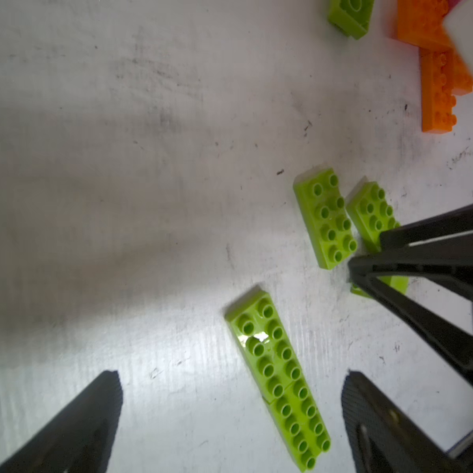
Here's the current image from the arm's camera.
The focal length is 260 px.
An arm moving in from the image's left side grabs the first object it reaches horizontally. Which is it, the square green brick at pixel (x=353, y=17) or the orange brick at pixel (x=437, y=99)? the square green brick
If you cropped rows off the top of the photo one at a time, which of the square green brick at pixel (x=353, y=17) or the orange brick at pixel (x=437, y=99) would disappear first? the square green brick
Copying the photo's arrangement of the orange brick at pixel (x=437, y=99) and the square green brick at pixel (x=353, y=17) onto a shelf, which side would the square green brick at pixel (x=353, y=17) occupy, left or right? left
